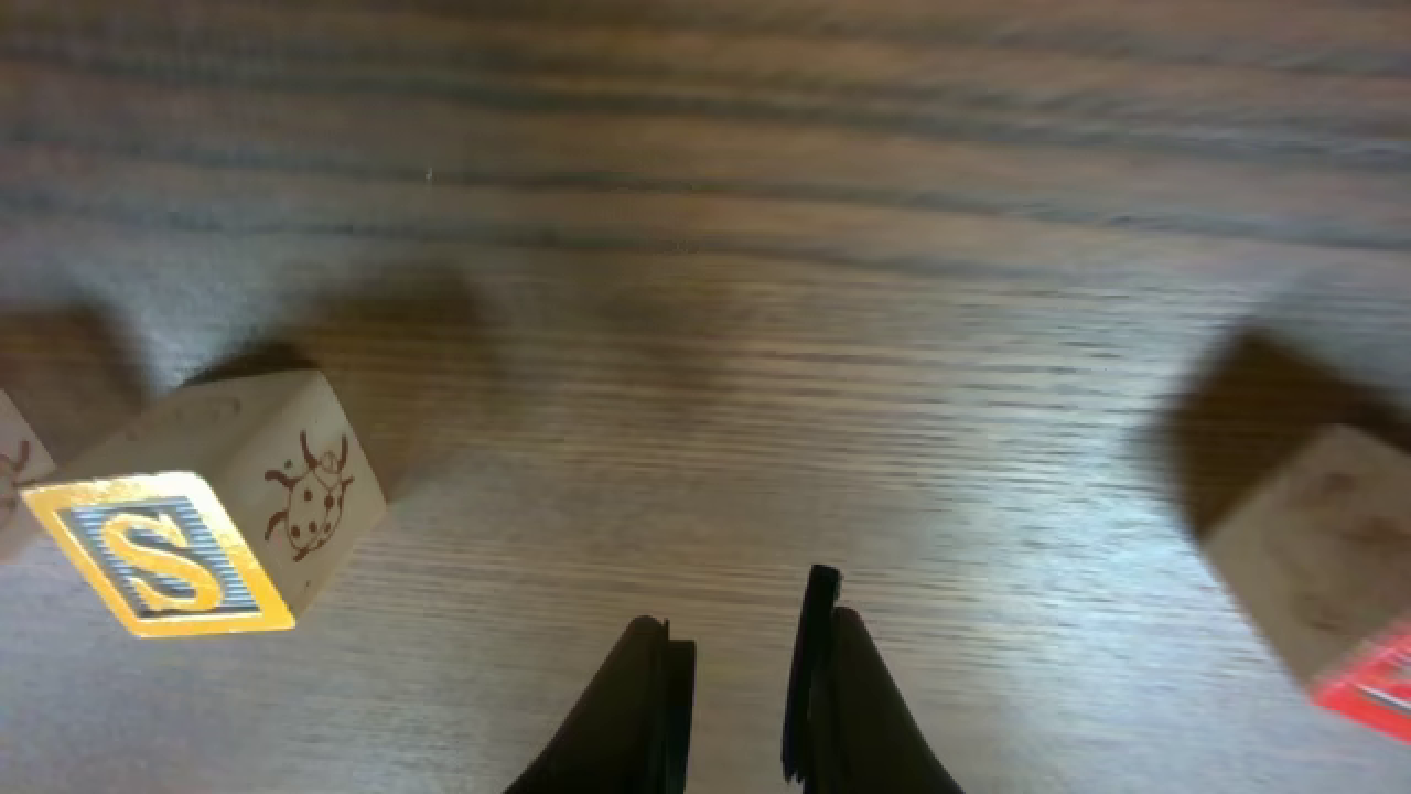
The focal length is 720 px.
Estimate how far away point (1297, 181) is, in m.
0.093
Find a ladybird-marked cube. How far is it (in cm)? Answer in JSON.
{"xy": [208, 514], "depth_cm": 9.9}
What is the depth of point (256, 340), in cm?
12.0
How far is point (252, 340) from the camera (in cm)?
12.0
